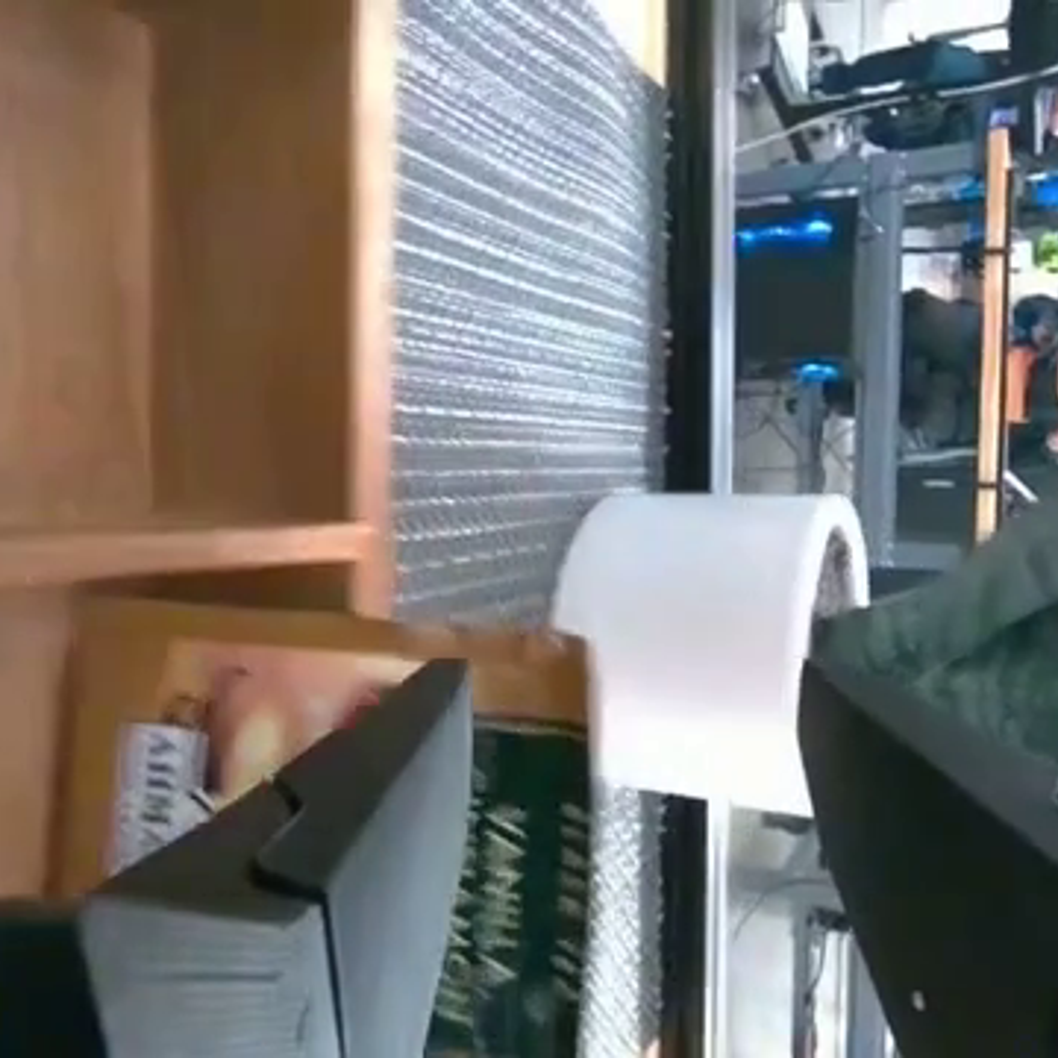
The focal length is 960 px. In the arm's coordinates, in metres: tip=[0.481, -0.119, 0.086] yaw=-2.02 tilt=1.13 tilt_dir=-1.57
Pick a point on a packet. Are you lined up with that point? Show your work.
Packet: at (192, 780)
Where the gripper would land, going straight down: (546, 686)
Offset right in the picture: about -0.015 m
Offset up in the picture: about -0.014 m
Picture right, in the arm's axes = (cos(yaw), sin(yaw)) = (cos(-2.02), sin(-2.02)) = (-0.434, -0.901)
Picture up, in the arm's axes = (-sin(yaw), cos(yaw)) = (0.901, -0.434)
Move = offset right * picture right + offset up * picture up = -0.015 * (-0.434, -0.901) + (-0.014) * (0.901, -0.434) = (-0.006, 0.020) m
New position = tip + move = (0.481, -0.119) + (-0.006, 0.020) = (0.475, -0.099) m
Length of the move = sqrt((-0.006)^2 + 0.020^2) = 0.021 m
Lined up (within 0.02 m)? 0.021 >= 0.02, so no
